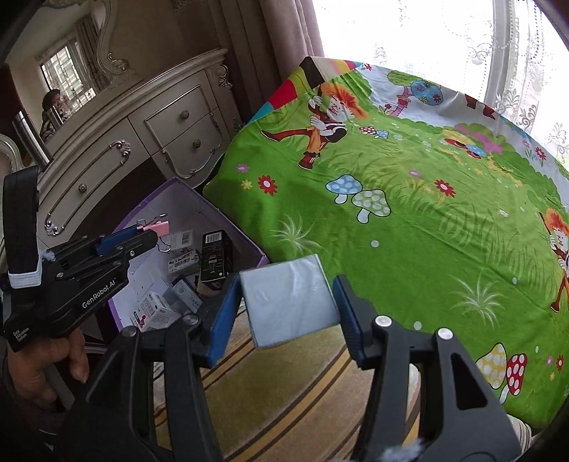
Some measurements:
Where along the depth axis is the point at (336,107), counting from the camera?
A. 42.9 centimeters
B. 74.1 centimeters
A. 42.9 centimeters
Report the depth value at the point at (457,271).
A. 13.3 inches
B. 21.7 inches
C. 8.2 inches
C. 8.2 inches
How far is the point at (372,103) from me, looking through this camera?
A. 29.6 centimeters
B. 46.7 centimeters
B. 46.7 centimeters
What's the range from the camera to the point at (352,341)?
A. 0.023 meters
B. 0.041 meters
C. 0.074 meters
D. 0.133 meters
C. 0.074 meters
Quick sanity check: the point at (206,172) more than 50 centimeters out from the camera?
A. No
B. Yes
B. Yes
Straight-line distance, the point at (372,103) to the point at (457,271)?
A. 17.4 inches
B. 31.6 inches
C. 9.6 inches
A. 17.4 inches
